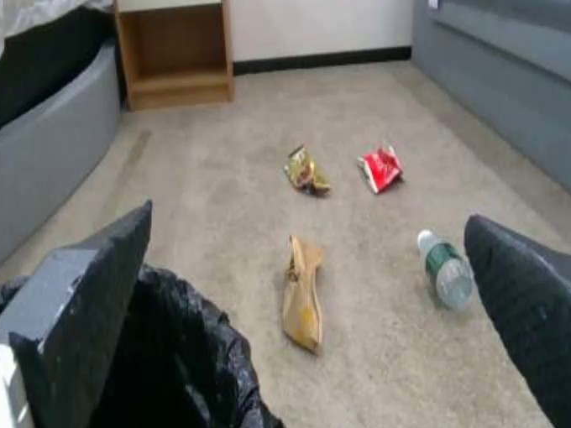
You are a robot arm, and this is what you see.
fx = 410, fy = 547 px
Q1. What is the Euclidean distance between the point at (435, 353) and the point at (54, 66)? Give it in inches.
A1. 42.5

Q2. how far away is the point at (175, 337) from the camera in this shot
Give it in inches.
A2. 11.4

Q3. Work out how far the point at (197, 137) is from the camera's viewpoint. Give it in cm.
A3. 133.1

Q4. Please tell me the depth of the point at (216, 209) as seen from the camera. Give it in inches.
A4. 38.4

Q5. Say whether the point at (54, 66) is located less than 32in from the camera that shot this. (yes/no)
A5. No.

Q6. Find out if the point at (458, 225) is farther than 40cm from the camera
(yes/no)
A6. Yes.

